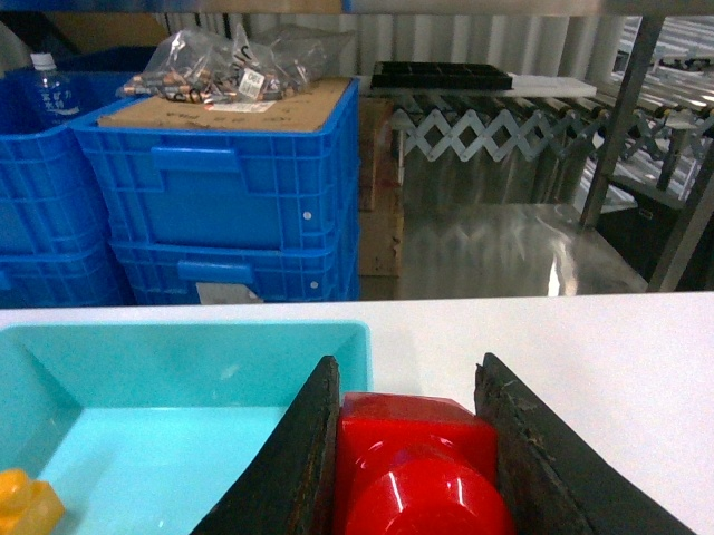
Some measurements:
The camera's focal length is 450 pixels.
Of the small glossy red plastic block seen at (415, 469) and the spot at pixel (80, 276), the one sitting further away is the spot at pixel (80, 276).
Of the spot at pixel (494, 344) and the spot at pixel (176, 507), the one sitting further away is the spot at pixel (494, 344).
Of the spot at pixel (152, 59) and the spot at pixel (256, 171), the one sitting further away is the spot at pixel (152, 59).
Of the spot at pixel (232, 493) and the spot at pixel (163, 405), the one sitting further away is the spot at pixel (163, 405).
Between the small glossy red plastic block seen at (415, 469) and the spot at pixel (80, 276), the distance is 66.7 centimeters.
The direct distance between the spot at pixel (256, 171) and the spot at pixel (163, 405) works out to 28.7 centimeters.
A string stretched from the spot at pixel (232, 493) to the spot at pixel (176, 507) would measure 35.4 centimeters.
